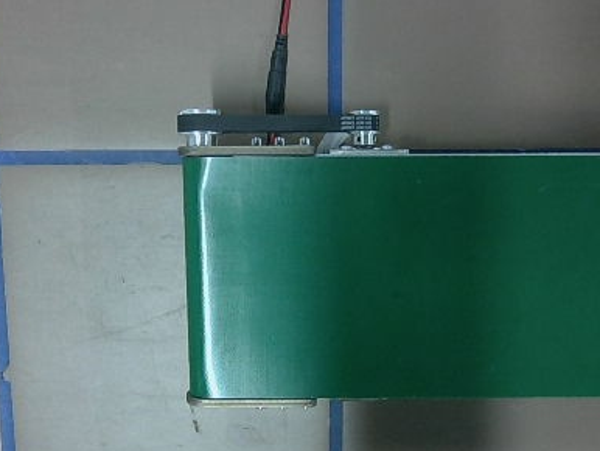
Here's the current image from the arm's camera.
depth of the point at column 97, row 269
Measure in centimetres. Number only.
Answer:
51.1
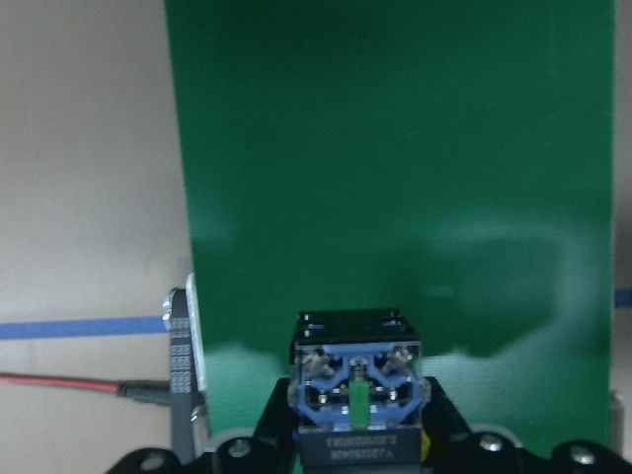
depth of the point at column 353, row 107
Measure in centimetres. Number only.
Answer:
15.9
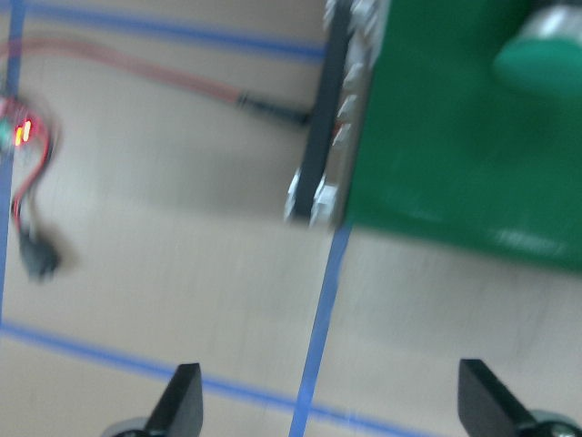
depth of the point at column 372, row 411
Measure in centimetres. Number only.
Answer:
28.8
